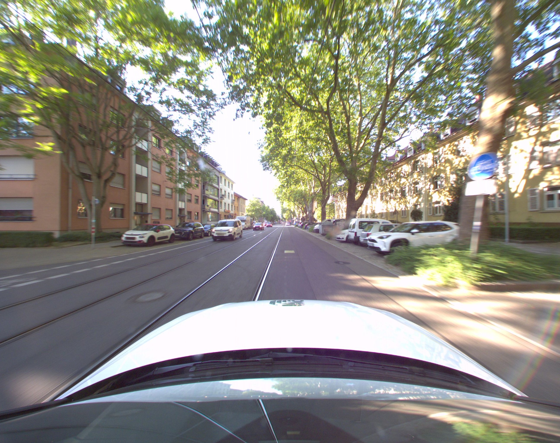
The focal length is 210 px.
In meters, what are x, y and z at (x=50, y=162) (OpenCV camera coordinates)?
(-16.29, -3.94, 14.62)

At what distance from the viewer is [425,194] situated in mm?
26063

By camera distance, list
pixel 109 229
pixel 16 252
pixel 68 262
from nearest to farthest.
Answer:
pixel 68 262
pixel 16 252
pixel 109 229

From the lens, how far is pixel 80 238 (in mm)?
13783

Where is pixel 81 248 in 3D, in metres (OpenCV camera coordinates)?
(-11.65, 1.59, 12.07)

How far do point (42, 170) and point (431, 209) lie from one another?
119ft

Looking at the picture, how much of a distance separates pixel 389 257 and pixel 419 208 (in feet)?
79.9

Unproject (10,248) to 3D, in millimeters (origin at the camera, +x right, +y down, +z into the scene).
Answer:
(-15547, 1590, 11900)

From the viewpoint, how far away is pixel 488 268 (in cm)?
491

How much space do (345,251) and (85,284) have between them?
10401 mm

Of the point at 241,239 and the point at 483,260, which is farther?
the point at 241,239

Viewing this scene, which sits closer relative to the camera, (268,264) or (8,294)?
(8,294)

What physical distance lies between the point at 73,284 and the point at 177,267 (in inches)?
99.5

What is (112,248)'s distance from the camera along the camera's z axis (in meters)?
12.6

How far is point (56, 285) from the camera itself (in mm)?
5195

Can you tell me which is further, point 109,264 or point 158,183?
point 158,183

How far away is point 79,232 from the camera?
1442 centimetres

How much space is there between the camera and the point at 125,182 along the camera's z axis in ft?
67.6

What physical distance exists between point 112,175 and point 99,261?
1454 cm

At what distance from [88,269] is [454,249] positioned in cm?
1127

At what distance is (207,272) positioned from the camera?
21.0 ft

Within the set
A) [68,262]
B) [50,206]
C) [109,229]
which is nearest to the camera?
[68,262]

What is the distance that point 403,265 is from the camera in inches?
263
